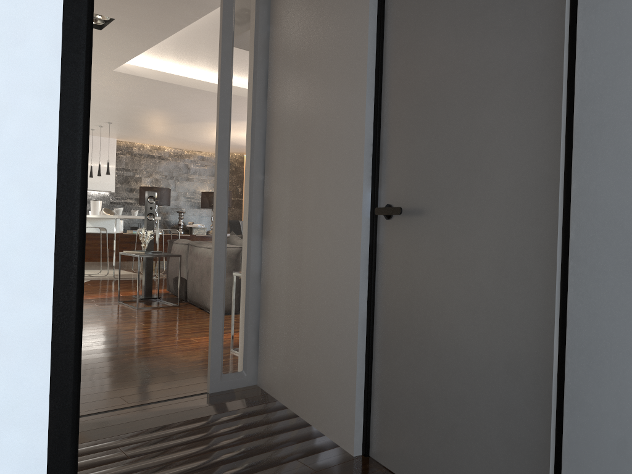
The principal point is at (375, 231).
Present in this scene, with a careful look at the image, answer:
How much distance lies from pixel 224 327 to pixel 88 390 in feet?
2.49

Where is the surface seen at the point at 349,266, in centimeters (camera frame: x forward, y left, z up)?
(221, 11, -14)

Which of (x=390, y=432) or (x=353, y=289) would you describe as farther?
(x=353, y=289)

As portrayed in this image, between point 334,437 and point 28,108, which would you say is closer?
point 28,108

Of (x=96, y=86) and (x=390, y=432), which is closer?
(x=390, y=432)

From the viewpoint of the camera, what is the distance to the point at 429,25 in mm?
1891

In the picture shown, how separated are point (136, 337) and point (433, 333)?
320cm

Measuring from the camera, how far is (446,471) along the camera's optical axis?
1749mm

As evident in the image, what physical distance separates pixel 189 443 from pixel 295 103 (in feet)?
5.33

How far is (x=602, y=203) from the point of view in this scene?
3.39 ft

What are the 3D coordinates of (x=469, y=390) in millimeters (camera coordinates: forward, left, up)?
(1669, -289, -490)

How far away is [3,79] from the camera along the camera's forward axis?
1.32 feet

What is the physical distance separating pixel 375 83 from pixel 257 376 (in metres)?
1.80

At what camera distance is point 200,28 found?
497 centimetres

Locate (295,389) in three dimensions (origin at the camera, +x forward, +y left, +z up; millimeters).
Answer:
(2611, 385, -758)

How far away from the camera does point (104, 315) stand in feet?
17.0

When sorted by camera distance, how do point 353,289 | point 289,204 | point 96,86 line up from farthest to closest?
1. point 96,86
2. point 289,204
3. point 353,289

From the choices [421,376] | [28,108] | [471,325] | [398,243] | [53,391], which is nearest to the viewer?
[28,108]

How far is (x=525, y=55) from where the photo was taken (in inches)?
59.8

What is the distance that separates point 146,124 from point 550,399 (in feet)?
28.9

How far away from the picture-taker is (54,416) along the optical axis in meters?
0.45

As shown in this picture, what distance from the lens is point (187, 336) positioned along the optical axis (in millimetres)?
4340

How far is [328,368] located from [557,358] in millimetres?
1334
